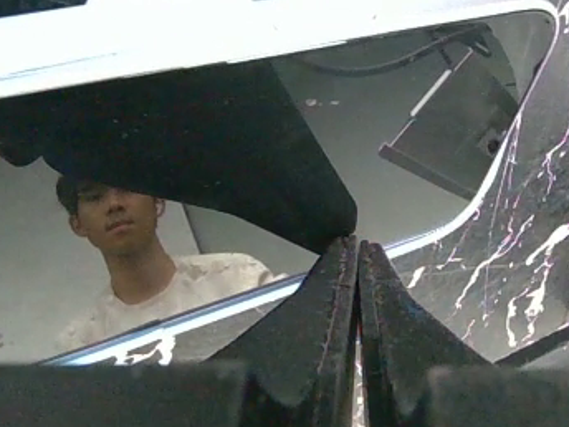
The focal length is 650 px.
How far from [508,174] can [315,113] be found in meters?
0.091

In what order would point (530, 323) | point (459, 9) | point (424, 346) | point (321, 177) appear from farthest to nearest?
1. point (530, 323)
2. point (321, 177)
3. point (459, 9)
4. point (424, 346)

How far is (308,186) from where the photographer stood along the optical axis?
0.414 feet

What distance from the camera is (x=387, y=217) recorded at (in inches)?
5.78

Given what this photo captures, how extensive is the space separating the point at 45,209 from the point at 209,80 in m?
0.033

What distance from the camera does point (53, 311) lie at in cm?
12.3

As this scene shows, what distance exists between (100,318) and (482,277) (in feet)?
0.443

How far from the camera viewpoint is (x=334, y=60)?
0.104 metres

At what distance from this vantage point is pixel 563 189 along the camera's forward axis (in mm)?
201

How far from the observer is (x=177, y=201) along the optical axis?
115 millimetres

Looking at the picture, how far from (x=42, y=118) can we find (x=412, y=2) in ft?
0.194

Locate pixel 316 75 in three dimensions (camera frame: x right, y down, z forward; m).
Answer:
(0.005, -0.023, 0.105)

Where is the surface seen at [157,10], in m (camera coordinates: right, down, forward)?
(-0.019, -0.030, 0.098)

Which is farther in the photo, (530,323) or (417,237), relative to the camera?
(530,323)

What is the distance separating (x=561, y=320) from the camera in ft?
0.923

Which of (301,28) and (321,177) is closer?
(301,28)

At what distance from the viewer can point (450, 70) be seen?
0.118m

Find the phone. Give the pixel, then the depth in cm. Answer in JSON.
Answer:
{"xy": [409, 103], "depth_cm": 12.0}
